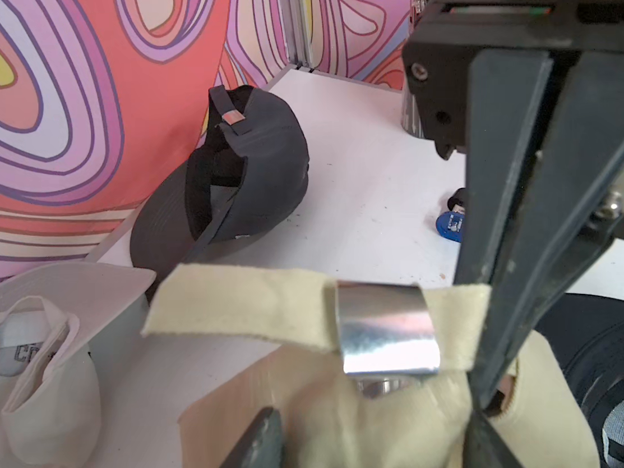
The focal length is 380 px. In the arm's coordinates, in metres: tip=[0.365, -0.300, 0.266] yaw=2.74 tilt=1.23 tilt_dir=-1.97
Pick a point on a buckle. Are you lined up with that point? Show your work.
Buckle: pixel (386, 333)
Spot straight below the gripper: (367, 431)
Gap right in the image ≈ 0.004 m
Gap up in the image ≈ 0.008 m
Image right, in the arm's axes = (cos(yaw), sin(yaw)) = (cos(2.74), sin(2.74)) = (-0.920, 0.391)
Image up, in the arm's axes = (-sin(yaw), cos(yaw)) = (-0.391, -0.920)
Move = gap right * image right + gap up * image up = 0.004 * (-0.920, 0.391) + 0.008 * (-0.391, -0.920) = (-0.007, -0.006) m
Goal = tip + move = (0.365, -0.300) + (-0.007, -0.006) = (0.358, -0.306) m
Distance to move = sqrt((-0.007)^2 + (-0.006)^2) = 0.009 m
Lined up (within 0.02 m)? 0.009 < 0.02, so yes
